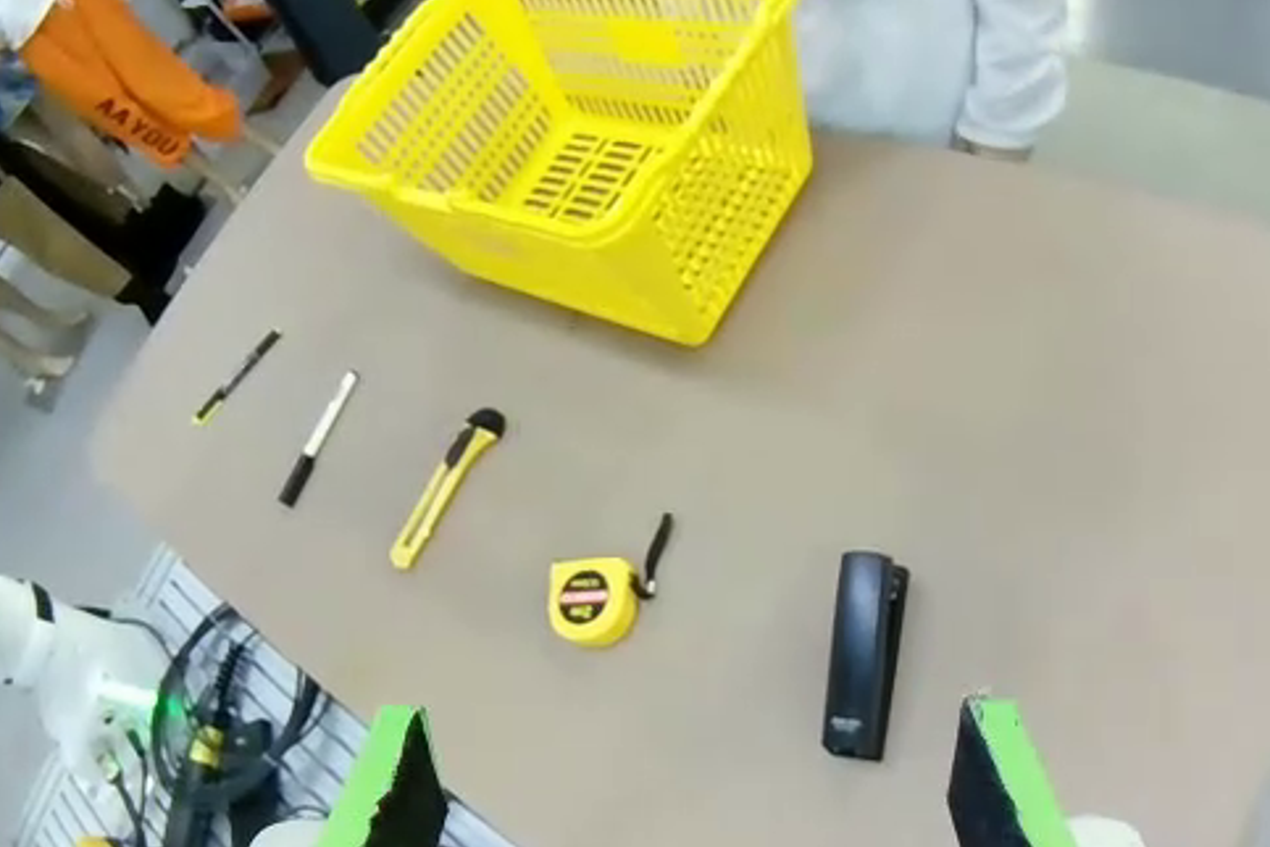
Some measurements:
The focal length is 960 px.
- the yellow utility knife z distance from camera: 74 centimetres
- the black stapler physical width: 4 centimetres
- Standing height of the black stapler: 5 centimetres
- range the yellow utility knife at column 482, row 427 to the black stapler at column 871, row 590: 36 centimetres
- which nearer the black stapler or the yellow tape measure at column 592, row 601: the black stapler
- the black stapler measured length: 11 centimetres
